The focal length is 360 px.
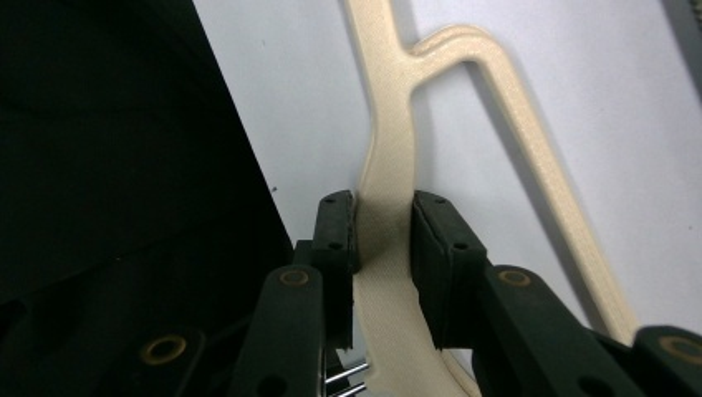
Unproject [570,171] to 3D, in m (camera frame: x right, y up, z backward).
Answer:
(0.061, 0.008, -0.100)

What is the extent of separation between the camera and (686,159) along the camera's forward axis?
0.315 feet

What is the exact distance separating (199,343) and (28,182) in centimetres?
11.6

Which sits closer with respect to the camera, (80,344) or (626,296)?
(626,296)

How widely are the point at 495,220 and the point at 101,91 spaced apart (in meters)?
0.15

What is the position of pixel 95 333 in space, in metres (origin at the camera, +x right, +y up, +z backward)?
(-0.096, -0.051, -0.134)

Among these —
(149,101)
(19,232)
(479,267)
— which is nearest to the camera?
(479,267)

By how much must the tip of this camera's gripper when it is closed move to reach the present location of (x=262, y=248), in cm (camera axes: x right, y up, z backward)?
(-5.3, -1.9, -7.0)

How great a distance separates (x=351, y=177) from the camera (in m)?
0.11

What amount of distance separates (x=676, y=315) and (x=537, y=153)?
0.06 meters

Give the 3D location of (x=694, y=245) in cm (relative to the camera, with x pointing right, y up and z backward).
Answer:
(9.6, -1.3, -9.9)

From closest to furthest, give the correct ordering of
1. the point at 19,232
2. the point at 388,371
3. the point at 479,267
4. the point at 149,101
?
the point at 479,267, the point at 388,371, the point at 19,232, the point at 149,101

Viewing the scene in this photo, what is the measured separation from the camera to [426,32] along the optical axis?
9.7cm

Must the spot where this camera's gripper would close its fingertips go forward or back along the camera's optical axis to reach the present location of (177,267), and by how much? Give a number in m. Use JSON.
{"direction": "forward", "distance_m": 0.038}

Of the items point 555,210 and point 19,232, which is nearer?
point 555,210

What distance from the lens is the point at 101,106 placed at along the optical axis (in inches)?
5.51

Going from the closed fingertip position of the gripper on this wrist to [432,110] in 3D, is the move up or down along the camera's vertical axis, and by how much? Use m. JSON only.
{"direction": "up", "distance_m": 0.031}

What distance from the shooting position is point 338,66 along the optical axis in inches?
4.03

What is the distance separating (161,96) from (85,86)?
2.7 centimetres

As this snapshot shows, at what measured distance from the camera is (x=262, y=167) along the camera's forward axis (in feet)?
0.36

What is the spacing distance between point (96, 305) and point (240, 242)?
61 mm

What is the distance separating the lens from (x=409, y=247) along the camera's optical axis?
91 millimetres

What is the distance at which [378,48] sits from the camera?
8.3cm

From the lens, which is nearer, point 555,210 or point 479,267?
point 479,267

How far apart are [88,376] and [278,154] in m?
0.12

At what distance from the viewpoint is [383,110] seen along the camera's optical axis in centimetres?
8.5

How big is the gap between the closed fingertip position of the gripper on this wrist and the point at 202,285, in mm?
94
